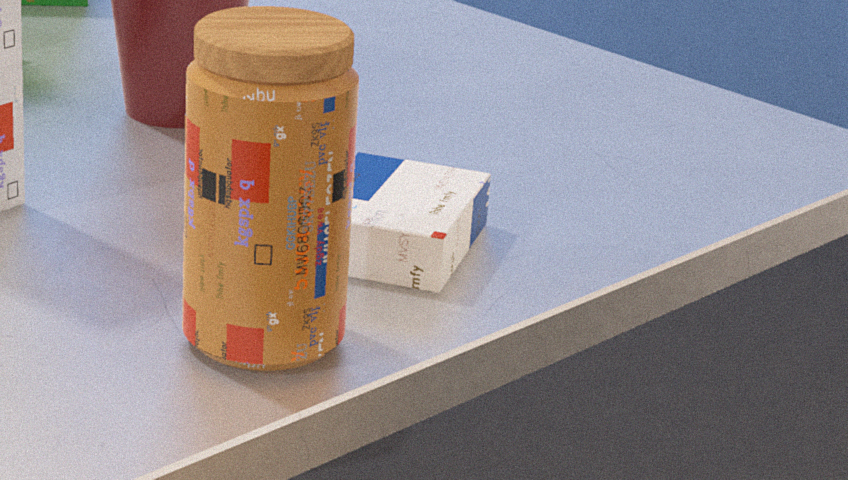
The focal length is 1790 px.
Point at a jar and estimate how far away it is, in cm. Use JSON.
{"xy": [268, 185], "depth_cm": 72.1}
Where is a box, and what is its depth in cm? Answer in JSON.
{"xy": [413, 220], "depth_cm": 85.0}
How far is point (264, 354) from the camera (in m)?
0.752
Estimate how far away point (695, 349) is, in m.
2.921
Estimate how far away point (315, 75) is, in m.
0.712
